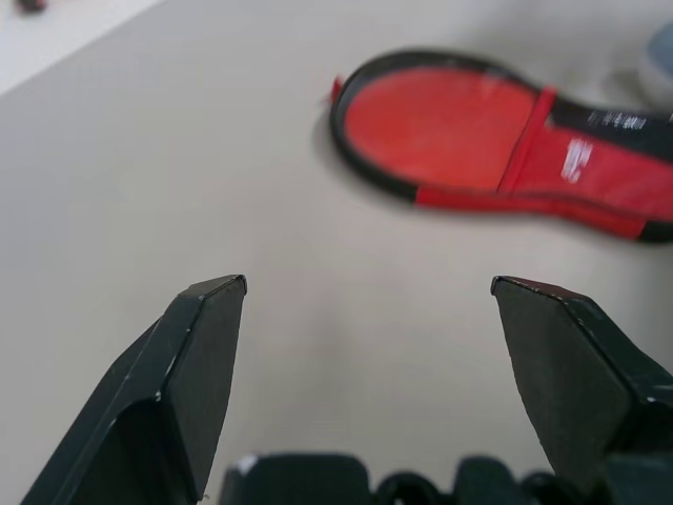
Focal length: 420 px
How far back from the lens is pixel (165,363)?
2.4 inches
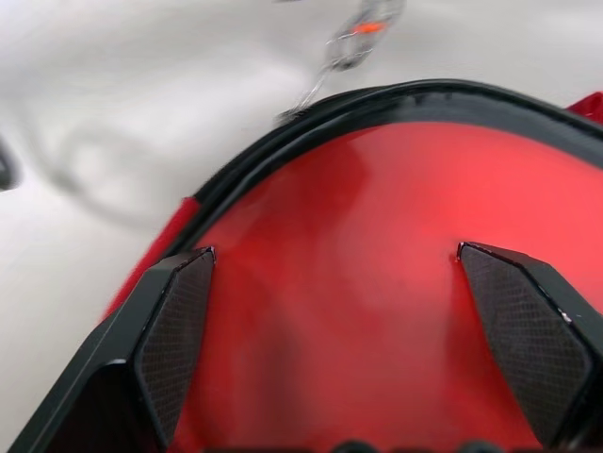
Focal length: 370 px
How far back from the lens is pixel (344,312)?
3.8 inches
